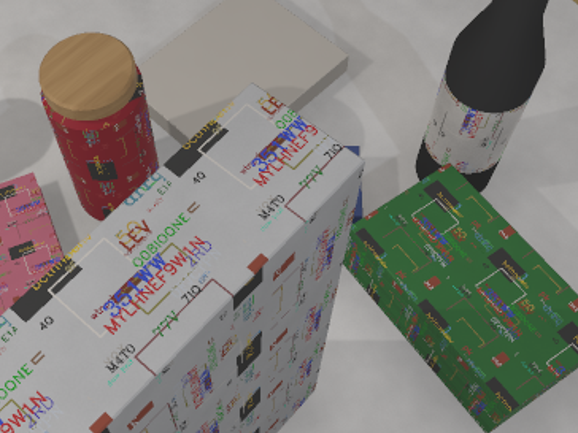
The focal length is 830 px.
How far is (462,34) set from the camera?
0.566 meters

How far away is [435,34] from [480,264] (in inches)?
10.27

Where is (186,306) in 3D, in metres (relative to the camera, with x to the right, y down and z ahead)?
(-0.037, 0.033, 0.298)

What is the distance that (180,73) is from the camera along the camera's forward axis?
0.704m

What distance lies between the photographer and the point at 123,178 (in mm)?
597

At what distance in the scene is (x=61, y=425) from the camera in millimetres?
275

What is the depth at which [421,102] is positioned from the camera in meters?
0.724

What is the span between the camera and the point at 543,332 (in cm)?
56.1

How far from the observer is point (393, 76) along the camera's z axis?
2.415 feet

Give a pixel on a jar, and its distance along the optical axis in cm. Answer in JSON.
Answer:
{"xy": [99, 119], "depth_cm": 53.8}

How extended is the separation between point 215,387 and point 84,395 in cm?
9.1

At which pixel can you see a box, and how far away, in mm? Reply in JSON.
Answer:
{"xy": [148, 354], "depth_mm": 289}

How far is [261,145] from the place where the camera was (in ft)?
1.093

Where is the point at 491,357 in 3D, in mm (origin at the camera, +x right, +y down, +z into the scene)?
(131, 93, 551)

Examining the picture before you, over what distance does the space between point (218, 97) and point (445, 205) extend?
8.31 inches
